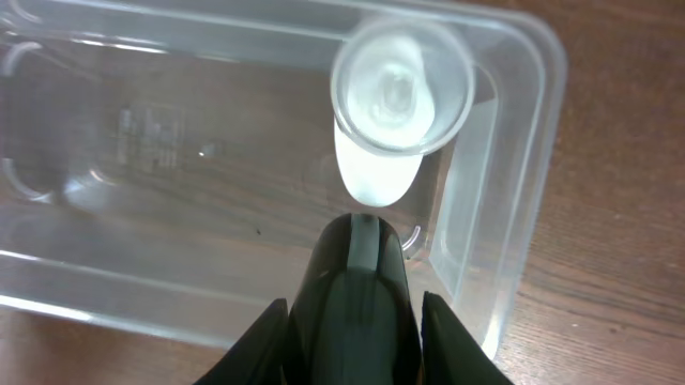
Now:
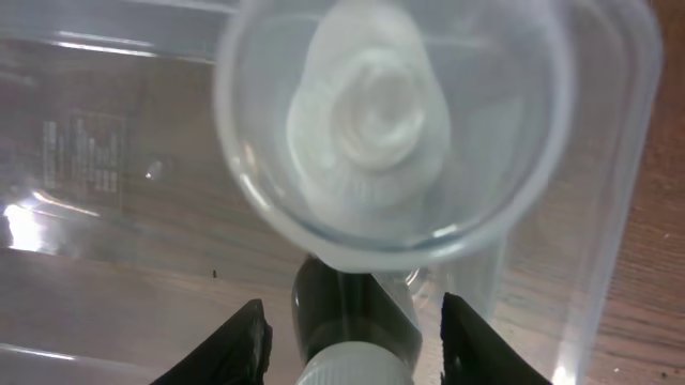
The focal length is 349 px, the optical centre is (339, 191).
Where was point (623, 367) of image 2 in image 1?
[580, 323]
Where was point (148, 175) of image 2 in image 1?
[201, 154]
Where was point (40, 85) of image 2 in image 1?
[119, 80]
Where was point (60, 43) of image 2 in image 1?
[137, 47]
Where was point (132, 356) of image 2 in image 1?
[181, 302]
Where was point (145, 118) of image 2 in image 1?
[201, 109]
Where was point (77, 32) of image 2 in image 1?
[151, 39]
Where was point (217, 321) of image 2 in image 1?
[252, 275]
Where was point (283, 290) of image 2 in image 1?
[306, 251]
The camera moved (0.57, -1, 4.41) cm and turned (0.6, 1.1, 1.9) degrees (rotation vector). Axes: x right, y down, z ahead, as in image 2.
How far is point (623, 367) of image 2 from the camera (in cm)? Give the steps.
Match in image 1: (580, 323)
Lens distortion: small
Corrected for the turn = (580, 323) rotated by (-0.6, -1.1, -1.9) degrees = (575, 318)
Shift in y = 318 - 367 = -49 px
Pixels from centre = 318 - 191 = 127 px
Depth = (focal length · move down - pixels from centre · move ahead) / shift = (349 · (-1) - 127 · 4.41) / (-49) = (-349 - 560.07) / (-49) = -909.07 / (-49) = 18.6 cm
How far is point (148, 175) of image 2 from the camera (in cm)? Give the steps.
Match in image 1: (201, 154)
Lens distortion: small
Corrected for the turn = (201, 154) rotated by (-0.6, -1.1, -1.9) degrees = (192, 162)
Shift in x = 192 - 148 = 44 px
Pixels from centre = 192 - 339 = -147 px
Depth = (focal length · move right - pixels from centre · move ahead) / shift = (349 · 0.57 - (-147) · 4.41) / 44 = (198.93 - (-648.27)) / 44 = 847.2 / 44 = 19.3 cm
